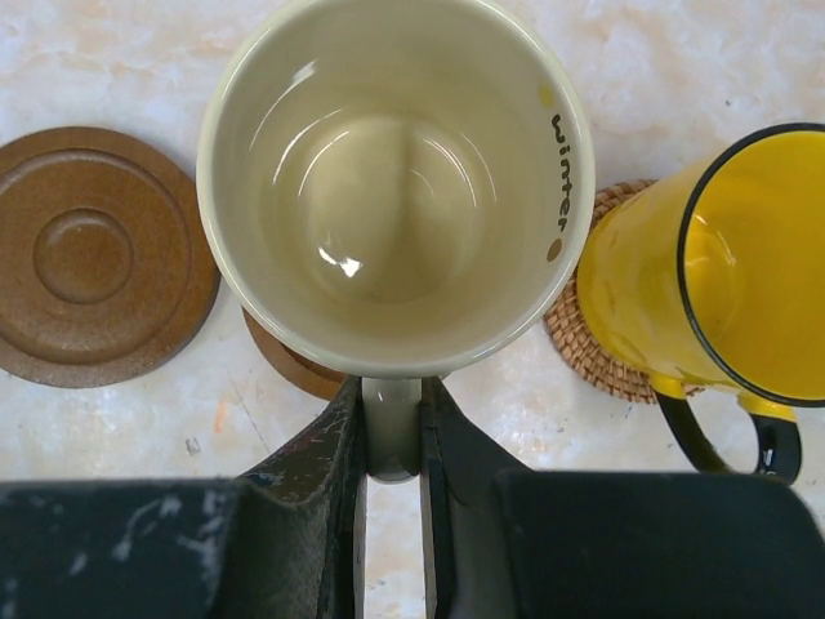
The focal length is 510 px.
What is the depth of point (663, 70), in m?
0.247
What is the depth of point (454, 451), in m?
0.087
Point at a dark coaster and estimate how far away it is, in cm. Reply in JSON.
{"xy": [290, 365], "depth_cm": 21.8}
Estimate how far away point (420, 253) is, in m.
0.139
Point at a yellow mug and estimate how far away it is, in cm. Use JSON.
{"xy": [722, 285], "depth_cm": 23.7}
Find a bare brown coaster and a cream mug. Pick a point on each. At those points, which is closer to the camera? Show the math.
Bare brown coaster: pixel (90, 258), depth ≈ 21.2 cm
Cream mug: pixel (393, 181), depth ≈ 13.7 cm
Depths: 13.7 < 21.2
Answer: cream mug
